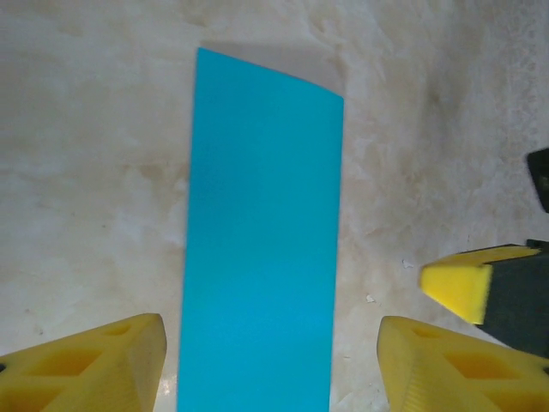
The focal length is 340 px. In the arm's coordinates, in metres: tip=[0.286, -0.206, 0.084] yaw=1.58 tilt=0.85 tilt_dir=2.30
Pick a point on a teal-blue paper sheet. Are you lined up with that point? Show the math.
Teal-blue paper sheet: pixel (260, 282)
Going straight down, the gripper lands at: (166, 294)
Error right in the image ≈ 0.051 m
Error up in the image ≈ 0.001 m
Image right, in the arm's axes = (cos(yaw), sin(yaw)) = (cos(1.58), sin(1.58)) = (-0.009, 1.000)
Image up, in the arm's axes = (-sin(yaw), cos(yaw)) = (-1.000, -0.009)
Move = error right × image right + error up × image up = 0.051 × (-0.009, 1.000) + 0.001 × (-1.000, -0.009) = (-0.001, 0.051) m
New position = tip + move = (0.286, -0.206) + (-0.001, 0.051) = (0.285, -0.155) m
Length of the move = √((-0.001)² + 0.051²) = 0.051 m
Lined up (within 0.02 m)? 0.051 ≥ 0.02, so no
